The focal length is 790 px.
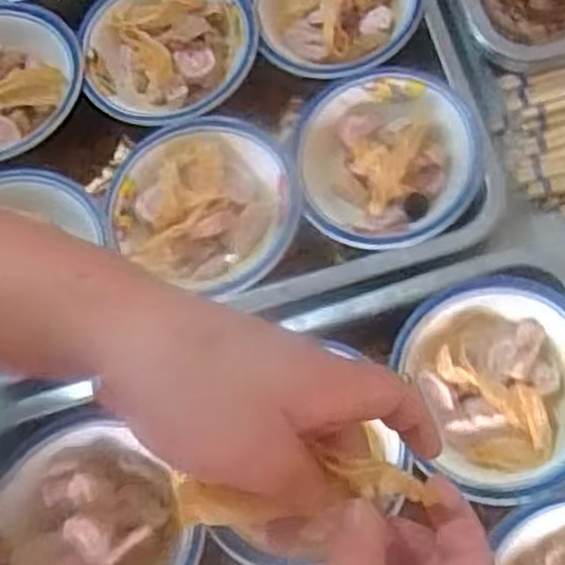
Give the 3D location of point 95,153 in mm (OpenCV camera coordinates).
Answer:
(-130, -93, 582)

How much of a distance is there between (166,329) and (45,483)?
228mm

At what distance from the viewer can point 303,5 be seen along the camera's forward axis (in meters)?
0.562

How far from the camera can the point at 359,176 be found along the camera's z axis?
52.8cm

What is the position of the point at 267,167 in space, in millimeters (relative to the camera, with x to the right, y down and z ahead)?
(-9, -79, 539)

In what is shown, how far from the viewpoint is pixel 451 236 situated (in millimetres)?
483

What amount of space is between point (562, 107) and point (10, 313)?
0.376 meters

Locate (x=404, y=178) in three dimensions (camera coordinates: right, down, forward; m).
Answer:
(0.081, -0.069, 0.512)

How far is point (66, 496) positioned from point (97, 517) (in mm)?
22

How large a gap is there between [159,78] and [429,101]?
193 mm

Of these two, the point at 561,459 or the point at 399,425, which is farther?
the point at 561,459

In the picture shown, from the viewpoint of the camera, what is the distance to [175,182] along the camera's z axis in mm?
535

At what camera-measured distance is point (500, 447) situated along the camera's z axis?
0.457 meters

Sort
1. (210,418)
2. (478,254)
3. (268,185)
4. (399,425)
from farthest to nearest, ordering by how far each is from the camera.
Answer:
1. (268,185)
2. (478,254)
3. (399,425)
4. (210,418)

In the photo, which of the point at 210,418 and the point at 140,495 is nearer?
the point at 210,418

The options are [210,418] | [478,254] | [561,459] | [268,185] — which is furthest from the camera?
[268,185]

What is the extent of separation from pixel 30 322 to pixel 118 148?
0.295m

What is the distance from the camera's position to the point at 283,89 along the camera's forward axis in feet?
1.900

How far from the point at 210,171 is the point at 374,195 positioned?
0.381 feet

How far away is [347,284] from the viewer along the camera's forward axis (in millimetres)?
492

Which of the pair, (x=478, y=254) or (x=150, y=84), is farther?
(x=150, y=84)

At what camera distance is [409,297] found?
483 millimetres

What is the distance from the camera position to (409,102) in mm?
527
